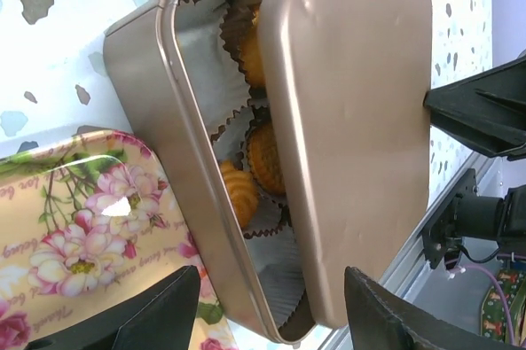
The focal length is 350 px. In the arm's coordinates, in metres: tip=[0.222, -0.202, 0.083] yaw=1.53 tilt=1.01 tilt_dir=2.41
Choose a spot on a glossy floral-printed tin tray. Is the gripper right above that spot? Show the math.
Glossy floral-printed tin tray: at (95, 230)
Going straight down, the gripper lands at: (234, 261)
Error right in the image ≈ -0.047 m
Error up in the image ≈ 0.015 m
Image right, in the arm's axes = (cos(yaw), sin(yaw)) = (cos(1.53), sin(1.53)) = (0.041, 0.999)
Image up, in the arm's axes = (-sin(yaw), cos(yaw)) = (-0.999, 0.041)
Move = error right · image right + error up · image up = -0.047 · (0.041, 0.999) + 0.015 · (-0.999, 0.041) = (-0.017, -0.046) m
Target = tip + move = (0.222, -0.202) + (-0.017, -0.046) = (0.205, -0.248) m
Distance to move = √((-0.017)² + (-0.046)²) = 0.049 m
Lined up (within 0.02 m)? 0.049 ≥ 0.02, so no
